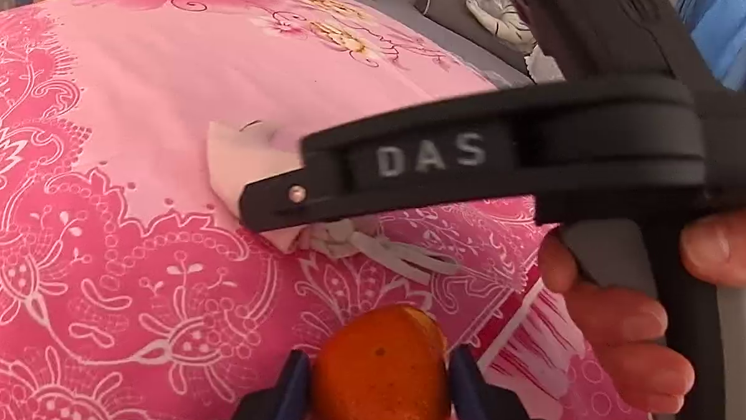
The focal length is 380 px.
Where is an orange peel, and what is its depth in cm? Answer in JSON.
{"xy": [382, 405], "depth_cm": 10.2}
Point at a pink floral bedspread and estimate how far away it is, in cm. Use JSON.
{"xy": [68, 215], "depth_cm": 11.1}
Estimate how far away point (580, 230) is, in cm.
9.9
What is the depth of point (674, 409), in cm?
8.8
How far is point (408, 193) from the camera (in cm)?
7.3
